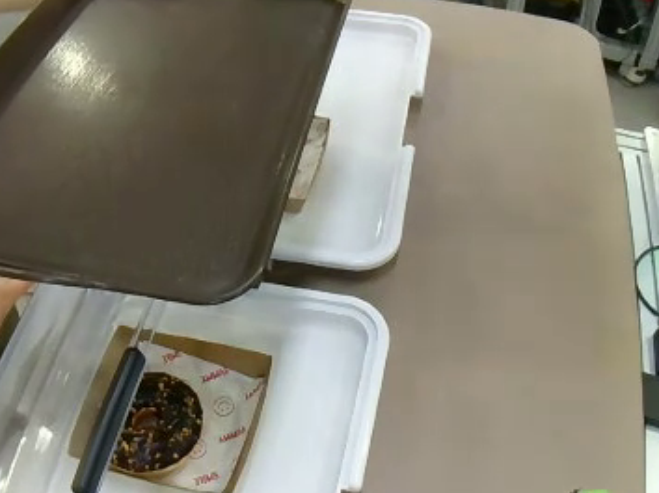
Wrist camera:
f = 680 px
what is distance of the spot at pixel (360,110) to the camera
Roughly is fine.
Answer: approximately 81 cm
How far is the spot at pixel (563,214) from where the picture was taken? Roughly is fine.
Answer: approximately 72 cm
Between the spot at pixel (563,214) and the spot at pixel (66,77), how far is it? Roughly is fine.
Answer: approximately 53 cm
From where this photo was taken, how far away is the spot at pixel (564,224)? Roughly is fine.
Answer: approximately 71 cm
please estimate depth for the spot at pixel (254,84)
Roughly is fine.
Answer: approximately 54 cm
